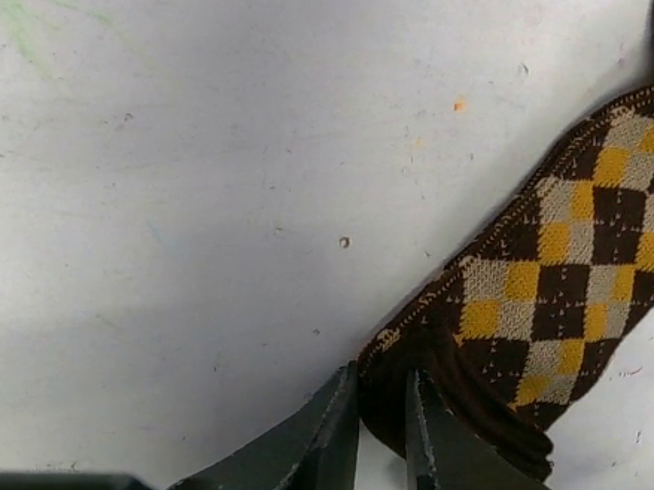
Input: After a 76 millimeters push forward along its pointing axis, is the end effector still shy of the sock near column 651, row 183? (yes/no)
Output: no
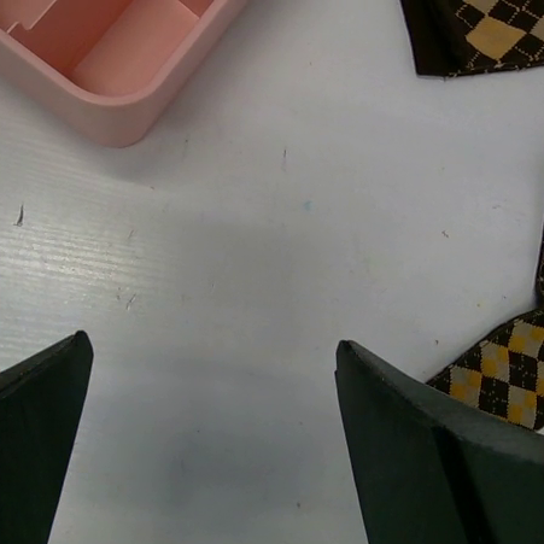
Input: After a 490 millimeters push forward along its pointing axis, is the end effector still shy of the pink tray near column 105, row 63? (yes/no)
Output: no
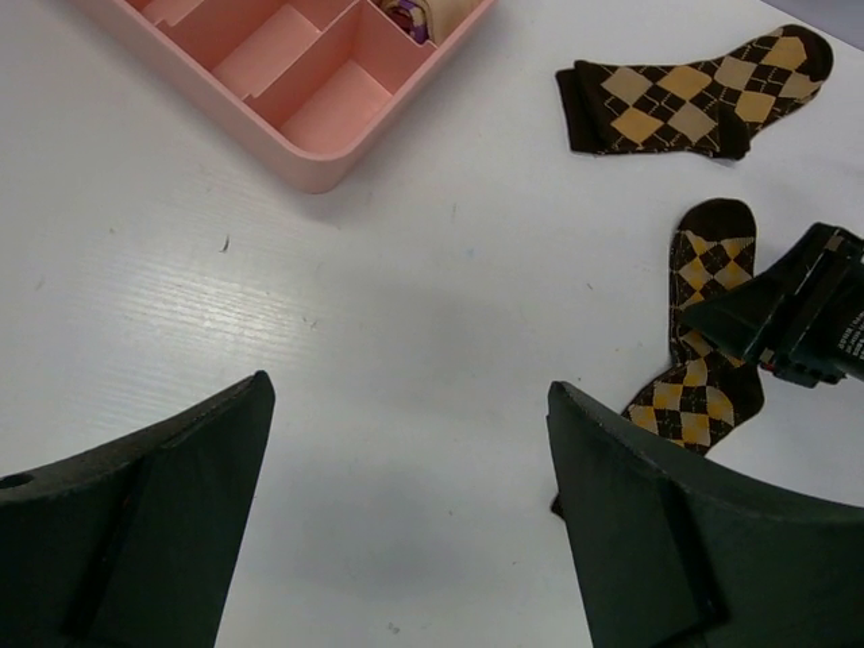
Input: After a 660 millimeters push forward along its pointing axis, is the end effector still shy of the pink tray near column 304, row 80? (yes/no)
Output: no
